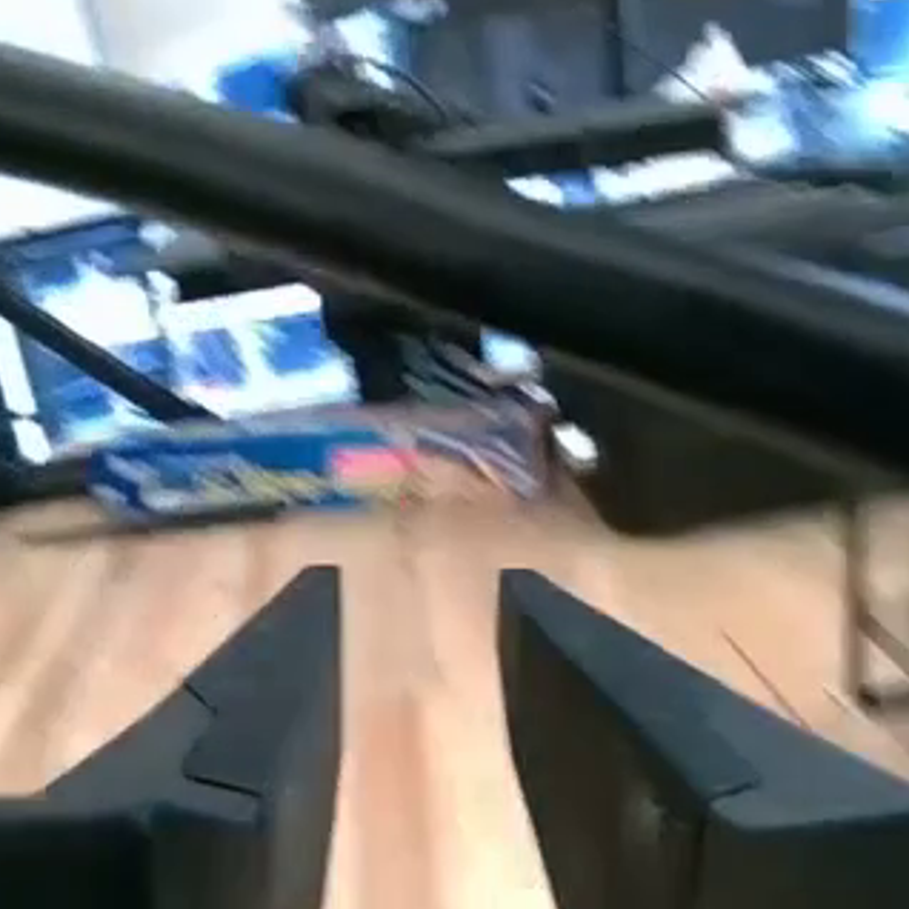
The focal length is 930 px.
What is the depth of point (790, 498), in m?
0.52
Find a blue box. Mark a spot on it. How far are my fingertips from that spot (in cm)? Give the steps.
Where the fingertips would meet: at (425, 608), depth ≈ 10.9 cm
Blue box: at (341, 458), depth ≈ 64.8 cm
Ahead = object depth - fingertip depth = 64.8 - 10.9 = 53.9 cm
Right of the fingertips ≈ -0.7 cm
Down from the fingertips ≈ -1.3 cm
Distance = √(ahead² + right² + down²) = √(53.9² + (-0.7)² + (-1.3)²) = 53.9 cm
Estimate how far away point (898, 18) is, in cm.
226.6
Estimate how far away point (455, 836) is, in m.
0.34
